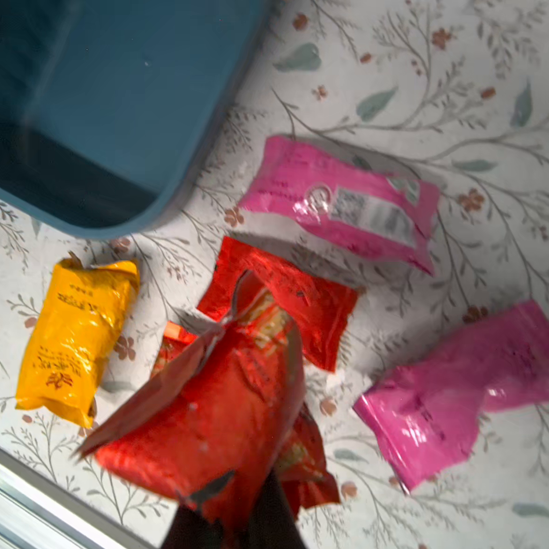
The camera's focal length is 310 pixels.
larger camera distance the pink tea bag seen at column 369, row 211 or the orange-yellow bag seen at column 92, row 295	orange-yellow bag
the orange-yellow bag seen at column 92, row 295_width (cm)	5
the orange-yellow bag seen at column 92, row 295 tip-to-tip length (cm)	10
